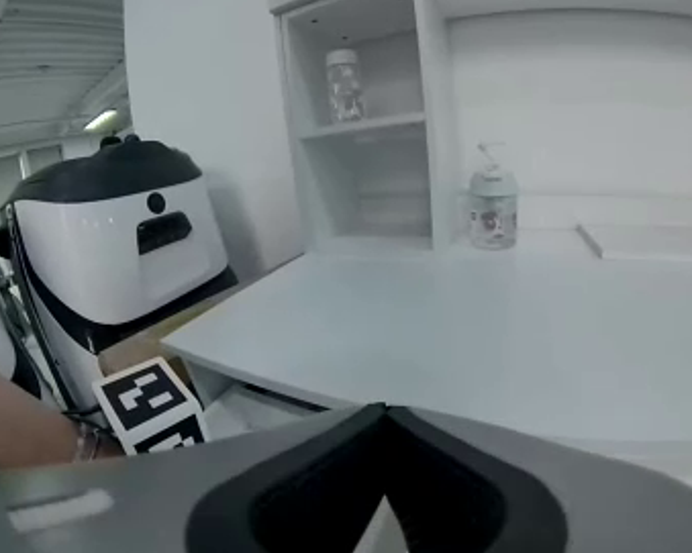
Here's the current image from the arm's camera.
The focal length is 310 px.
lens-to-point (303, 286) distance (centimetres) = 50
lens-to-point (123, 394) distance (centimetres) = 21
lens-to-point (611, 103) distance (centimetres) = 44
